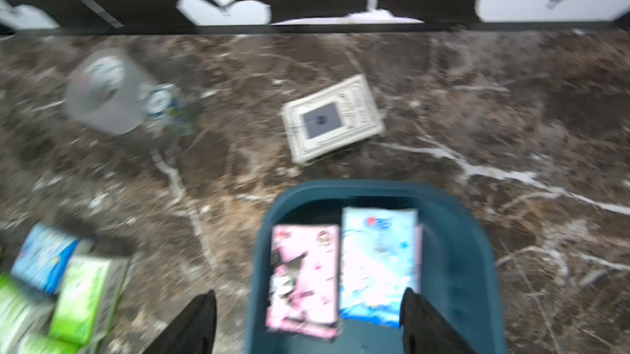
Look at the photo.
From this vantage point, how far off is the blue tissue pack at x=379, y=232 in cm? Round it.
20
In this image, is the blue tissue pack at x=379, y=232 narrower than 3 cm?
No.
